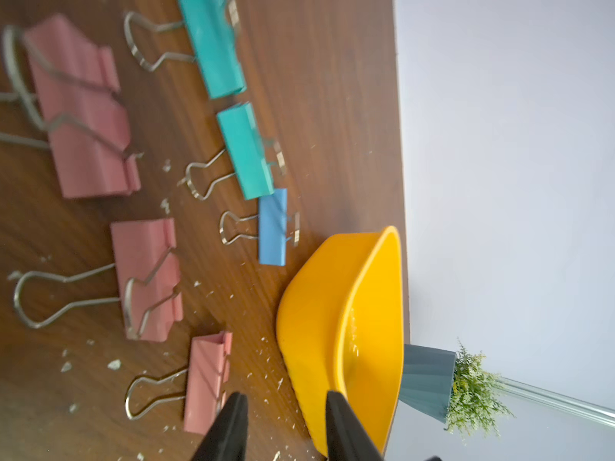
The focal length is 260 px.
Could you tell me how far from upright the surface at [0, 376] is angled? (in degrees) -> Roughly 90 degrees.
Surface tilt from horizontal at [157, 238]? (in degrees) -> Roughly 29 degrees.
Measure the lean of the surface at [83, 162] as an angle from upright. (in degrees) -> Roughly 41 degrees.
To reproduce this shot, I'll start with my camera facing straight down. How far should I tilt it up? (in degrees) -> Roughly 59 degrees.
